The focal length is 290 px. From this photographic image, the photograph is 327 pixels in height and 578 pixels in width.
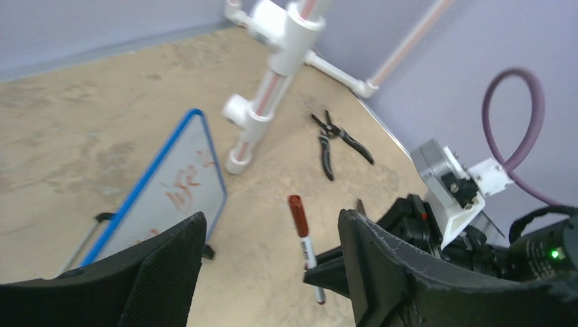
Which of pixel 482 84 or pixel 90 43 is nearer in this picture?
pixel 90 43

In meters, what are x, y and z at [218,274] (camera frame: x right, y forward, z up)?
(-0.113, 0.439, -0.163)

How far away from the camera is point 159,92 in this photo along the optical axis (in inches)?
21.42

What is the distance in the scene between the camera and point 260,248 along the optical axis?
0.48m

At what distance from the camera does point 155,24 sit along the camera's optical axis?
597 millimetres

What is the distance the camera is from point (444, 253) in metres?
0.24

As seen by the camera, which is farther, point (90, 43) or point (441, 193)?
point (90, 43)

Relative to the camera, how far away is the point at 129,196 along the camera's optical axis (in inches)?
9.44

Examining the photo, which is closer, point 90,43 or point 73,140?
point 73,140

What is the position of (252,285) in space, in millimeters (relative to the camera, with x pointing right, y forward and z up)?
(-63, 450, -184)

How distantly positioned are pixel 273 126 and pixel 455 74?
0.40 m

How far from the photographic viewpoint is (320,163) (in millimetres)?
605

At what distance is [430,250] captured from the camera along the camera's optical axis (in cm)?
22.6

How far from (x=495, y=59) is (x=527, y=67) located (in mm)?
53

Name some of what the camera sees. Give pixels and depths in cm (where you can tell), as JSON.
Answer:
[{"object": "whiteboard", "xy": [174, 194], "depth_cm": 30.2}, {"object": "marker", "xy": [302, 236]}]

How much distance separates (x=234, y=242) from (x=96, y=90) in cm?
35.4

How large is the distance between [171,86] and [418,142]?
0.59 m

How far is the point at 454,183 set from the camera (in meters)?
0.21
